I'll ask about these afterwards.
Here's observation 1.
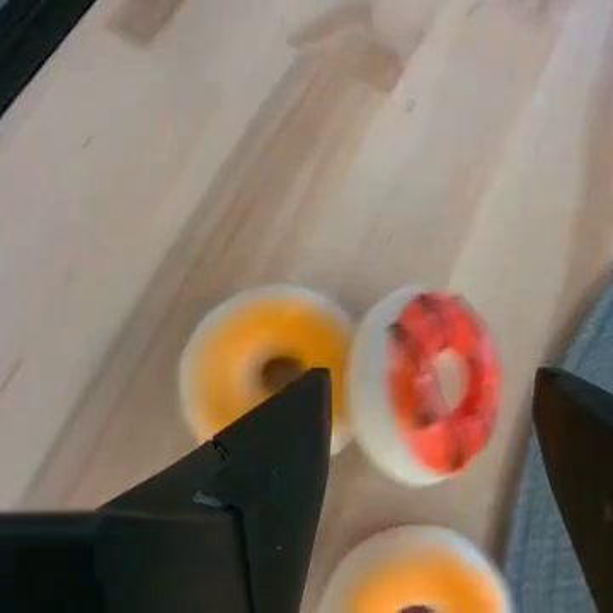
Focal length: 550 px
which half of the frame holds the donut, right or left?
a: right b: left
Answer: a
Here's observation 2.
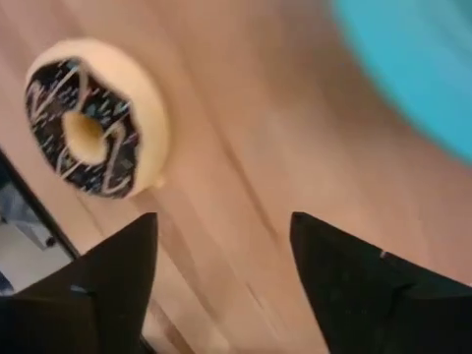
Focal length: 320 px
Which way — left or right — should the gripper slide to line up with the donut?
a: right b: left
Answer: b
